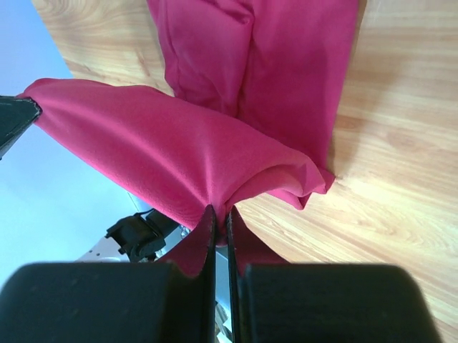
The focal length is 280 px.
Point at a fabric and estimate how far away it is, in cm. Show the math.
Location: (255, 68)
Endpoints: (42, 113), (335, 113)
Size in the image = 335 - 42 = 293 px
True size ≈ 23.3 cm
Distance from the camera = focal length * true size / size in the image = 280 * 23.3 / 293 = 22.3 cm
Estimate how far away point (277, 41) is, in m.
0.207
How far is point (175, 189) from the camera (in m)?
0.162
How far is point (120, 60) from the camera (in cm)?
40.6
